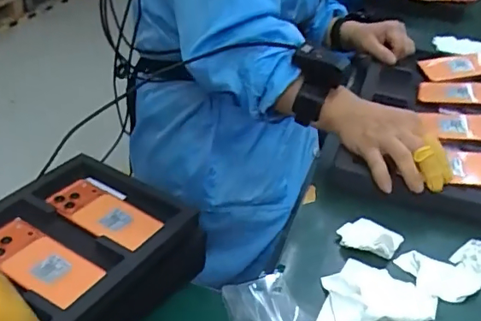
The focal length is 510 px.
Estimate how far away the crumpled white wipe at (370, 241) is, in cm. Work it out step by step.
Edges: (337, 229), (399, 247)
Physical size ≈ 6.9 cm
Size in the image = √((399 - 337)² + (247 - 229)²) = 65 px
Distance = focal length × physical size / size in the image = 510 × 6.9 / 65 = 54.1 cm
